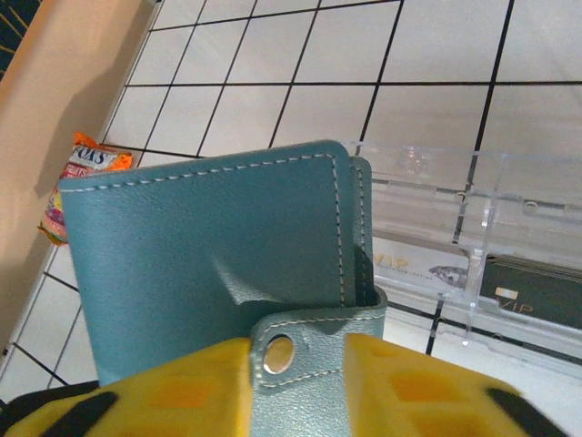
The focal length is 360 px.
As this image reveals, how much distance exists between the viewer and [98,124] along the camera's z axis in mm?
552

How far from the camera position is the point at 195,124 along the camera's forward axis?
17.66 inches

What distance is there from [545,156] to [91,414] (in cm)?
31.1

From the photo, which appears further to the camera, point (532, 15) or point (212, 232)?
point (532, 15)

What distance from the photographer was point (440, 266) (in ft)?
0.736

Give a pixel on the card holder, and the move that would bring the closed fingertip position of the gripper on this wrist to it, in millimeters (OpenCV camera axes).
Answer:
[200,264], offset (-25, -24, -2)

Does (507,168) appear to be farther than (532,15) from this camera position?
No

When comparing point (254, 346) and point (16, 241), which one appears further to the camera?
point (16, 241)

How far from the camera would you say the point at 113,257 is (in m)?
0.086

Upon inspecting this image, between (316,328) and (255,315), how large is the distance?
17 mm

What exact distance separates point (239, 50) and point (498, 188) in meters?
0.345

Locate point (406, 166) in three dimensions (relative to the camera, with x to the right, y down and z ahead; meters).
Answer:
(0.101, -0.049, 0.310)

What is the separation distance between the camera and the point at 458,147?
0.295 meters

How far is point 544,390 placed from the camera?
226 mm

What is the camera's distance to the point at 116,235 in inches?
3.33

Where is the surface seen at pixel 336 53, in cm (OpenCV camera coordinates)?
(4.8, -18.0, 38.2)

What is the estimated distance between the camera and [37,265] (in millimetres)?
565

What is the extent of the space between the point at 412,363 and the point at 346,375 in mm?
24
